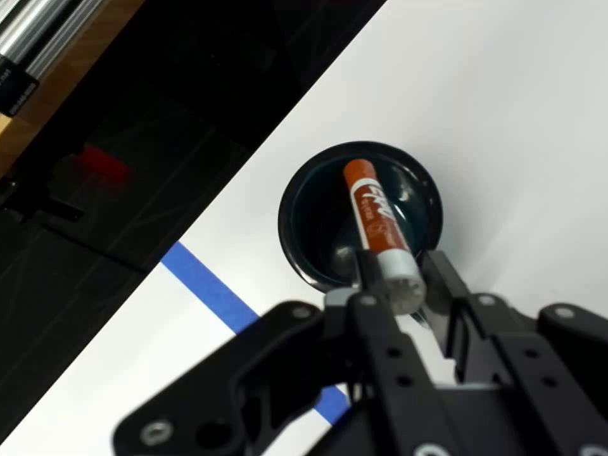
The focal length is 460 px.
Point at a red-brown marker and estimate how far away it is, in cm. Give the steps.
Position in the image: (382, 239)
Edges: (362, 245), (399, 228)
Size in pixels = √((399 - 362)² + (245 - 228)²) = 41 px
True size ≈ 1.7 cm
Depth = focal length · true size / size in pixels = 460 · 1.7 / 41 = 19.1 cm
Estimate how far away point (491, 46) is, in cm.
40.1
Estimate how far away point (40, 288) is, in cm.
137.0
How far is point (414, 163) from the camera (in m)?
0.295
